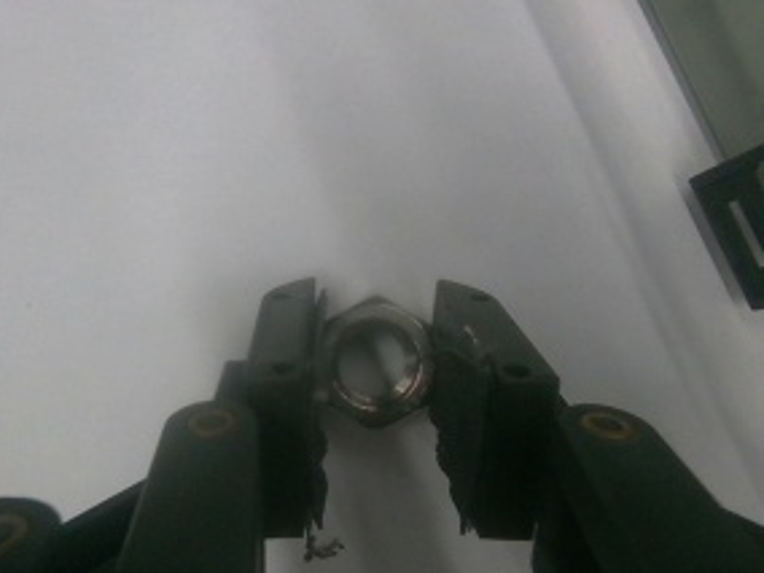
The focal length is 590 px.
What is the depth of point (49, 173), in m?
0.117
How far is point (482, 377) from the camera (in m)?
0.071
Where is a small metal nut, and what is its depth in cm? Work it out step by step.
Location: (375, 353)
Endpoints: (375, 299), (375, 426)
Size in the image = 426 - 299 = 127 px
Actual size: about 2.1 cm
Depth = focal length * actual size / size in the image = 590 * 2.1 / 127 = 9.8 cm
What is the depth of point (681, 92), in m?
0.115
